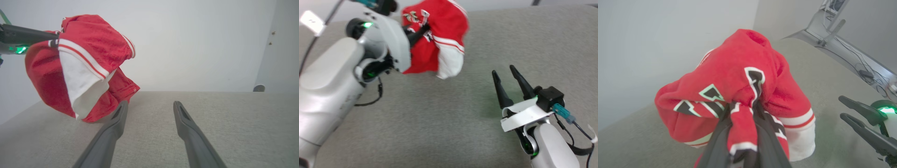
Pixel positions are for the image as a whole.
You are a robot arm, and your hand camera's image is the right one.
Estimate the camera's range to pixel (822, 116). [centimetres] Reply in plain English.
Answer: Seen from the camera, pixel (822, 116) lies at a depth of 34.6 cm.
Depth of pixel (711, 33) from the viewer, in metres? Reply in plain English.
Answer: Looking through the camera, pixel (711, 33) is about 0.414 m away.
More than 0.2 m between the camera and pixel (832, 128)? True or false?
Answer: True
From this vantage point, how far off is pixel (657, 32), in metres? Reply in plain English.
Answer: From the lens, pixel (657, 32) is about 0.302 m away.
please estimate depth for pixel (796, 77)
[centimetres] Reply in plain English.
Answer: The camera sees pixel (796, 77) at a depth of 42.4 cm.
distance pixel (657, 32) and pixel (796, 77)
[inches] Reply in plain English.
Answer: In the real scene, pixel (657, 32) and pixel (796, 77) are separated by 16.5 in, point to point.
